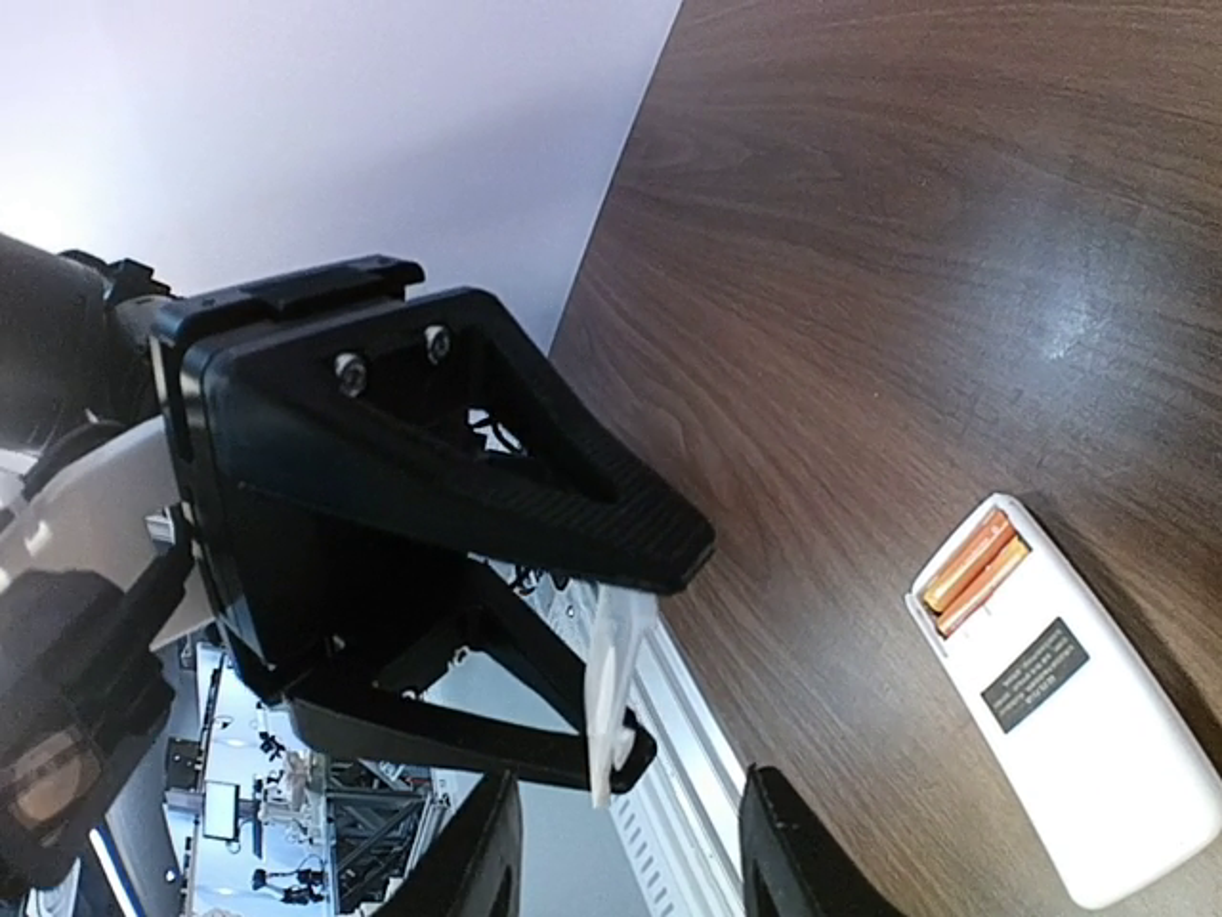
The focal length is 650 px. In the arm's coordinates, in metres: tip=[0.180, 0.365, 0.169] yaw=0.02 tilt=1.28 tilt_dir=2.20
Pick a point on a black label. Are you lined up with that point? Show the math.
Black label: pixel (1054, 658)
Going straight down, the gripper lands at: (1048, 738)
Offset right in the image ≈ 0.006 m
Offset up in the image ≈ 0.024 m
Image right, in the arm's axes = (cos(yaw), sin(yaw)) = (cos(0.02), sin(0.02)) = (1.000, 0.020)
Image up, in the arm's axes = (-sin(yaw), cos(yaw)) = (-0.020, 1.000)
Move = offset right × image right + offset up × image up = 0.006 × (1.000, 0.020) + 0.024 × (-0.020, 1.000) = (0.006, 0.024) m
Target = tip + move = (0.180, 0.365) + (0.006, 0.024) = (0.186, 0.389) m
Distance to move = √(0.006² + 0.024²) = 0.025 m
Lined up (within 0.02 m)? 0.025 ≥ 0.02, so no
